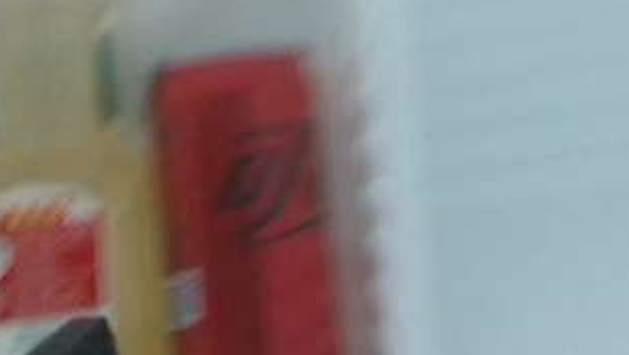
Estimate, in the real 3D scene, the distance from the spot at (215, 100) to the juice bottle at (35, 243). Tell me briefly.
That's roughly 2.5 inches.
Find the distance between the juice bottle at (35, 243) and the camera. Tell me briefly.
The camera is 10.3 inches from the juice bottle at (35, 243).
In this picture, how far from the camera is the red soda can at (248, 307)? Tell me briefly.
I'd estimate 10.6 inches.
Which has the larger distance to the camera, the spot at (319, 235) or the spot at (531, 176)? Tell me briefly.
The spot at (531, 176) sits farther back.
